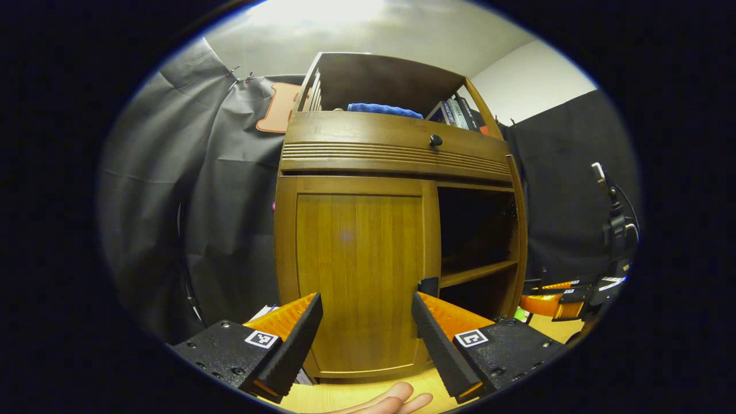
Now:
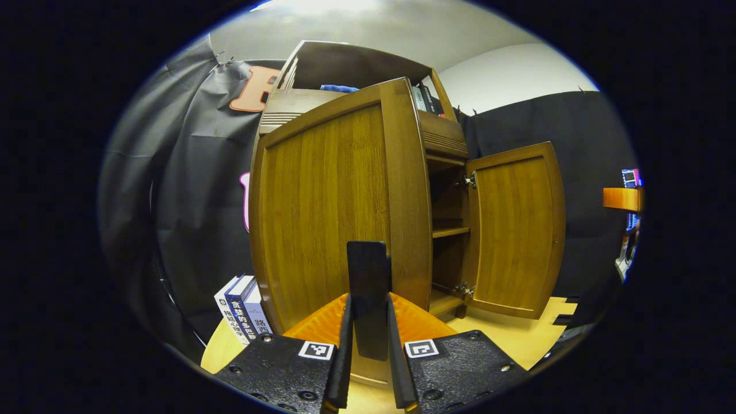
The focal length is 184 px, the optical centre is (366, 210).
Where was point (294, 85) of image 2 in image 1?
[321, 102]
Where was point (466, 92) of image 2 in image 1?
[503, 99]
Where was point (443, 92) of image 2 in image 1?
[482, 103]
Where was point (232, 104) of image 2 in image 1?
[259, 125]
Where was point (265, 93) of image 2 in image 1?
[291, 113]
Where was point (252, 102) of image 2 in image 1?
[280, 122]
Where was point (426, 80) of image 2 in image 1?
[462, 91]
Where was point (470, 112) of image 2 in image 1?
[508, 122]
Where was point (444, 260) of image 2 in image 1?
[487, 293]
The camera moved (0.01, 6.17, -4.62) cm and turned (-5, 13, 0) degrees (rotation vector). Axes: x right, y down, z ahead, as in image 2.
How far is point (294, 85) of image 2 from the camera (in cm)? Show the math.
Match in image 1: (321, 102)
Lens distortion: too large to triangulate
Depth by eye: about 60.8 cm
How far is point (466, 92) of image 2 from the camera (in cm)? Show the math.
Match in image 1: (503, 99)
Lens distortion: too large to triangulate
Depth by eye: about 125.0 cm
